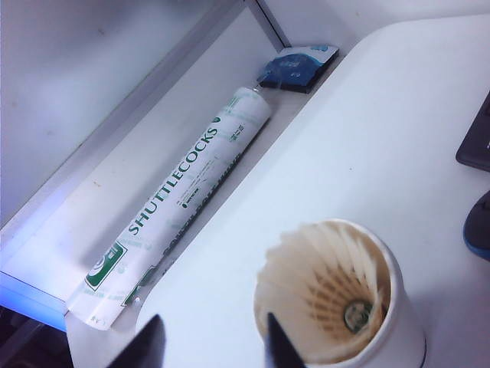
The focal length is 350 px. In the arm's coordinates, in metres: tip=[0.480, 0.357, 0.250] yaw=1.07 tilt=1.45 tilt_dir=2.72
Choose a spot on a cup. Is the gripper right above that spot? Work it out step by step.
Cup: at (402, 319)
Spot straight below the gripper: below the picture
Error right in the picture ≈ 0.035 m
Error up in the picture ≈ 0.030 m
Picture right, in the arm's axes = (cos(yaw), sin(yaw)) = (cos(1.07), sin(1.07)) = (0.480, 0.877)
Picture up, in the arm's axes = (-sin(yaw), cos(yaw)) = (-0.877, 0.480)
Move = error right × picture right + error up × picture up = 0.035 × (0.480, 0.877) + 0.030 × (-0.877, 0.480) = (-0.010, 0.045) m
New position = tip + move = (0.480, 0.357) + (-0.010, 0.045) = (0.470, 0.402) m
Distance to move = √((-0.010)² + 0.045²) = 0.046 m
Lined up (within 0.02 m)? 0.046 ≥ 0.02, so no
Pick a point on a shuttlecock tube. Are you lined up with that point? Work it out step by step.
Shuttlecock tube: at (184, 199)
Spot straight below the gripper: below the picture
Error right in the picture ≈ -0.211 m
Error up in the picture ≈ 0.314 m
Picture right, in the arm's axes = (cos(yaw), sin(yaw)) = (cos(1.07), sin(1.07)) = (0.480, 0.877)
Picture up, in the arm's axes = (-sin(yaw), cos(yaw)) = (-0.877, 0.480)
Move = error right × picture right + error up × picture up = -0.211 × (0.480, 0.877) + 0.314 × (-0.877, 0.480) = (-0.377, -0.034) m
New position = tip + move = (0.480, 0.357) + (-0.377, -0.034) = (0.103, 0.323) m
Distance to move = √((-0.377)² + (-0.034)²) = 0.379 m
Lined up (within 0.02 m)? 0.379 ≥ 0.02, so no
